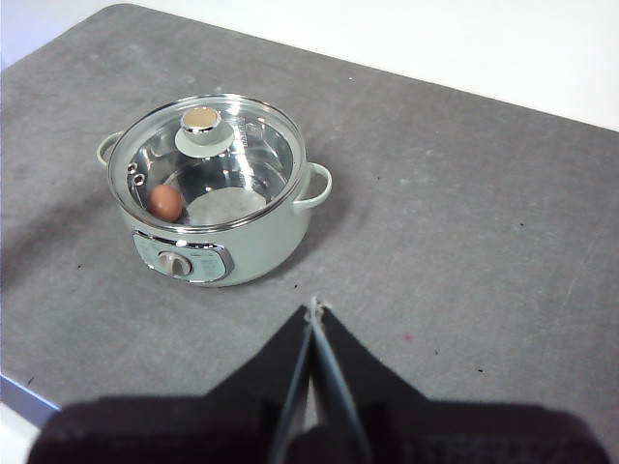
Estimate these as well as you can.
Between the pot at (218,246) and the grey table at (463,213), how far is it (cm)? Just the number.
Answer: 37.0
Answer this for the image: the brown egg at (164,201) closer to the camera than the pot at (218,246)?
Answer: no
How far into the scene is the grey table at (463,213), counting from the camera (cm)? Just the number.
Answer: 64.9
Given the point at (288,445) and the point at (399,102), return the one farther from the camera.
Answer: point at (399,102)
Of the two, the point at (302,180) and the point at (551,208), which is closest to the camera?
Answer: point at (302,180)
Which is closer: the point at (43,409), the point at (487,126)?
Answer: point at (43,409)
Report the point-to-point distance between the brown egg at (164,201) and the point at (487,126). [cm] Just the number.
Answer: 55.2
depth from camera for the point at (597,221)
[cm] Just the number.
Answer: 63.9
